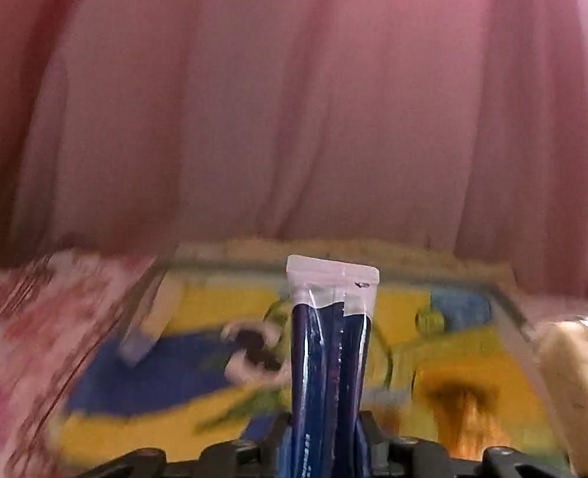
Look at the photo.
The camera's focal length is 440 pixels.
Give me the depth of the spot at column 239, row 402. 29.7cm.
I'd like the distance from the camera to the spot at column 564, row 394. 14.1cm.
Is the camera more than 20cm away from the spot at column 46, row 153? True or false? True.
